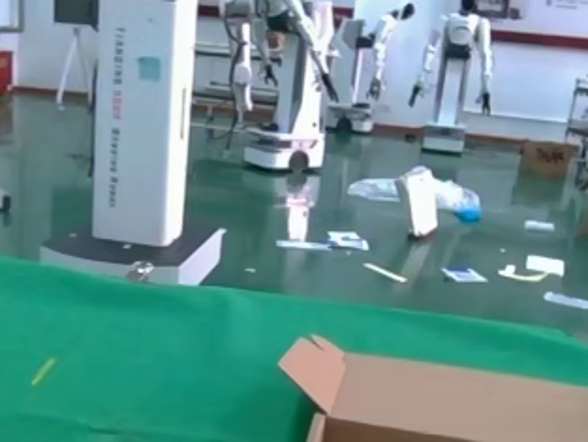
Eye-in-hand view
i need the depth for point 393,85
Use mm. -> 6443 mm
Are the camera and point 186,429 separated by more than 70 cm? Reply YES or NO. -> NO
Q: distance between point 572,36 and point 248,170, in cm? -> 288.6 cm
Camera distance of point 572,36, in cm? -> 610.1 cm
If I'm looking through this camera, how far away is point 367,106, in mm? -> 6443 mm
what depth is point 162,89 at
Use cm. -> 233.2 cm
